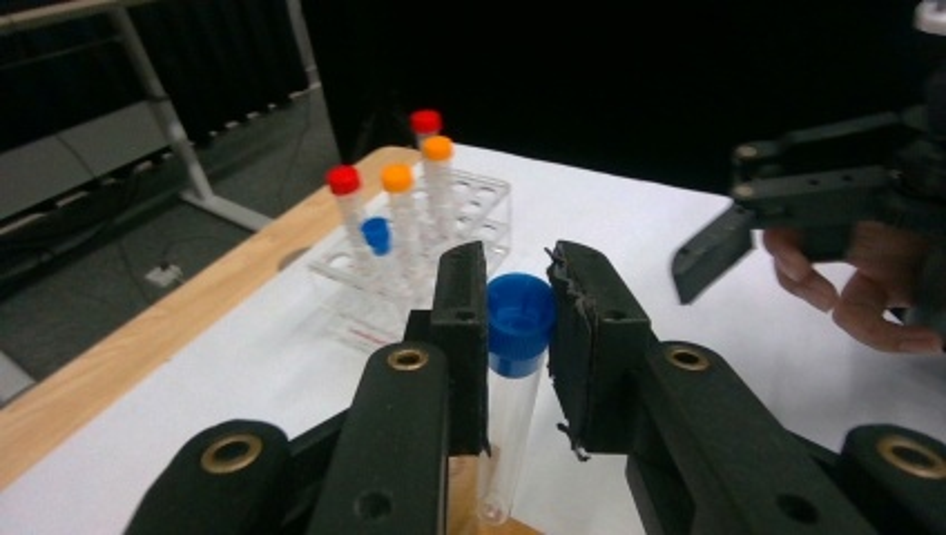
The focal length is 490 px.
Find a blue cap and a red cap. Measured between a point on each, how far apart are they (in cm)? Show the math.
Blue cap: pixel (520, 299), depth: about 9.0 cm
Red cap: pixel (342, 172), depth: about 31.3 cm
Difference across the image: about 11.5 cm
Depth difference = 31.3 - 9.0 = 22.3 cm
Distance = sqrt(difference across the image^2 + depth difference^2) = sqrt(11.5^2 + 22.3^2) = 25.1 cm
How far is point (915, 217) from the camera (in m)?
0.169
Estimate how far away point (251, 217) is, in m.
1.625
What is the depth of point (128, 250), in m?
1.562
